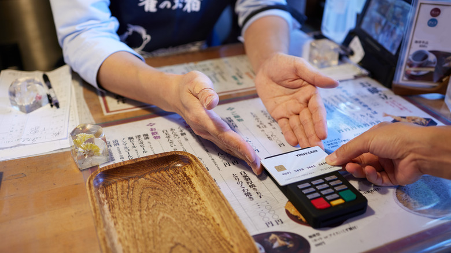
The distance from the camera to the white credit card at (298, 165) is 57.6 centimetres.
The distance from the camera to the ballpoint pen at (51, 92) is 75.5 centimetres.
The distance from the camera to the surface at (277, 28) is 87.2 centimetres.
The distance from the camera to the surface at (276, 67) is 72.4 centimetres.
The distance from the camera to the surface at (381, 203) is 55.1 centimetres.
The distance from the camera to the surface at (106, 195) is 56.7 centimetres.
